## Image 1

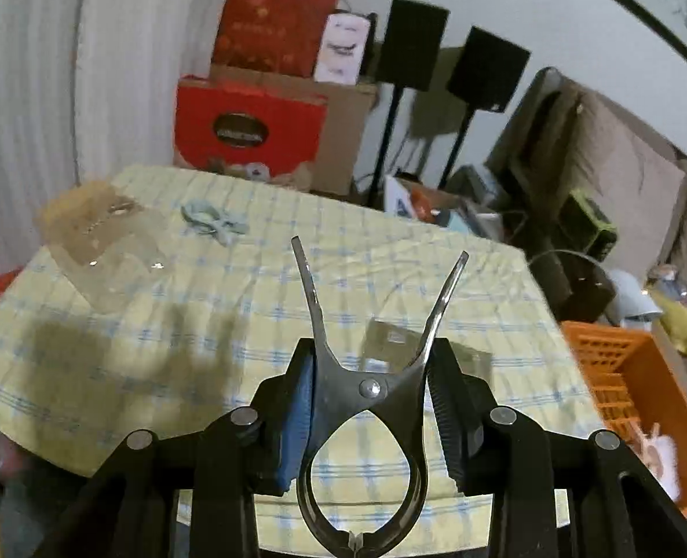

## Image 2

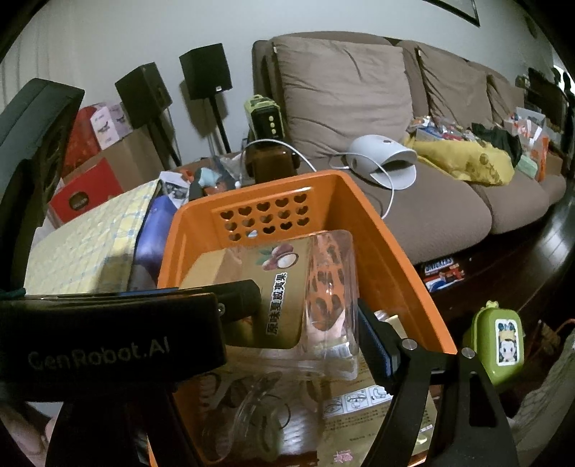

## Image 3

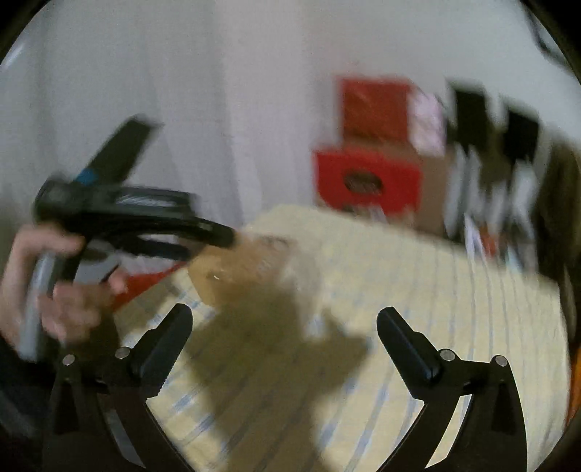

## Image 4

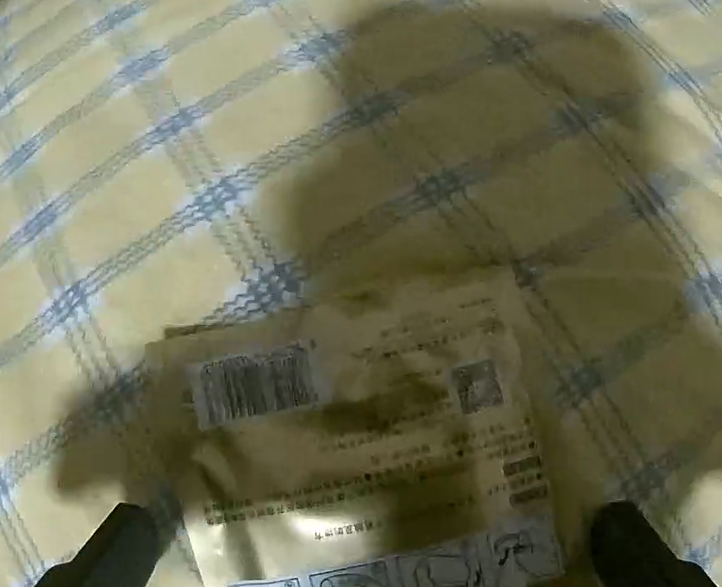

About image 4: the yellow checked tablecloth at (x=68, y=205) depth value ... 0.12 metres
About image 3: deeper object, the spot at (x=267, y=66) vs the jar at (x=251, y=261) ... the spot at (x=267, y=66)
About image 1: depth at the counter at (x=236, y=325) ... 0.28 metres
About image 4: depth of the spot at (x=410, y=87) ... 0.13 metres
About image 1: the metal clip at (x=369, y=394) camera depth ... 0.11 metres
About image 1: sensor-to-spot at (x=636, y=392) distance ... 0.44 metres
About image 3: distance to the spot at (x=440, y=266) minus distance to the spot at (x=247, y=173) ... -0.15 metres
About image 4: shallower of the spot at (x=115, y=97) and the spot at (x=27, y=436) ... the spot at (x=27, y=436)
